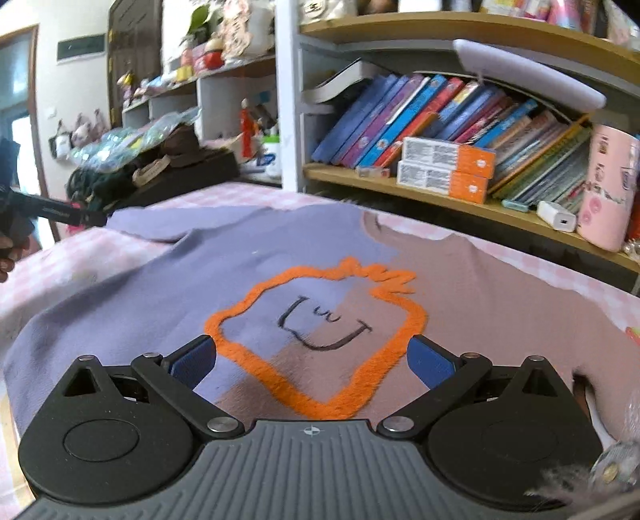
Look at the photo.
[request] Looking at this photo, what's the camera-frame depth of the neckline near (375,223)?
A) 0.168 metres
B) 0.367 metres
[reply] B
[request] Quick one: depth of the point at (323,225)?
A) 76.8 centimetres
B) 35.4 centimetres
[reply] B
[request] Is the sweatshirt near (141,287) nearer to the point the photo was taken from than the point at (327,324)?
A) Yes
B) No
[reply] B
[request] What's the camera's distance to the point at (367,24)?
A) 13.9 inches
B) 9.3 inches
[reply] A
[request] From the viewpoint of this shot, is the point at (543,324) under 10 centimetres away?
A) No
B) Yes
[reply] A
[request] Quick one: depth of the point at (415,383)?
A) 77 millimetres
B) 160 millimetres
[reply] B
